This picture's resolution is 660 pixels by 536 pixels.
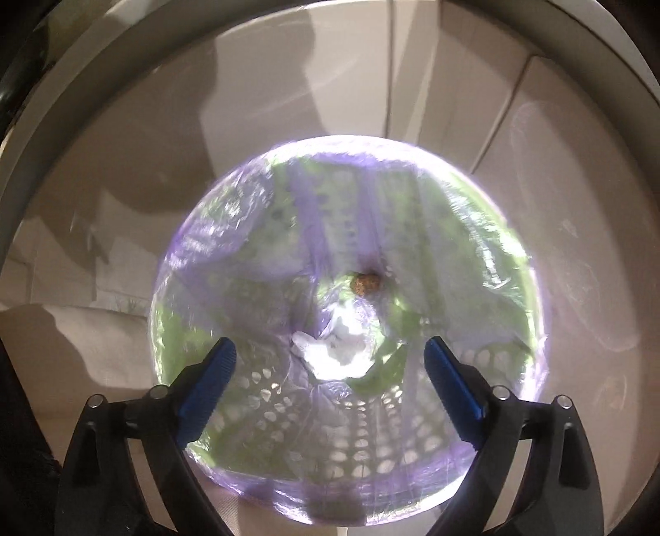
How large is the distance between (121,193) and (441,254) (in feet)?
0.861

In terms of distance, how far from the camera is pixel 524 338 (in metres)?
0.120

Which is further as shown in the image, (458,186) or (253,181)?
(253,181)

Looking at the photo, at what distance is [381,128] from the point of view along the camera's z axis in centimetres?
20.6

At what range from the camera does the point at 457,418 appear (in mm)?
67

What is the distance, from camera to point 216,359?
0.282 ft

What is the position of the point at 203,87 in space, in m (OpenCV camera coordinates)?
(-0.076, -0.111, 0.111)

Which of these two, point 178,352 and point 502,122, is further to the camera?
point 178,352

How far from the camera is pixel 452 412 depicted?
0.235ft

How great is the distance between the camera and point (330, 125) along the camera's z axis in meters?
0.183

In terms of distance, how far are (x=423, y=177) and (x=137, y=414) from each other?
0.635 feet

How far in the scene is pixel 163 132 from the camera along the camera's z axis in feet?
0.409

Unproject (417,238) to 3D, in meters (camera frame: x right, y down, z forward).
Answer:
(0.073, -0.027, 0.202)

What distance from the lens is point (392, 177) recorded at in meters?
0.171

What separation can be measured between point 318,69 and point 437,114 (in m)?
0.114

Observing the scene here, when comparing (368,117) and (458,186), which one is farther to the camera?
(368,117)

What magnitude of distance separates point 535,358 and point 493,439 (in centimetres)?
11.0
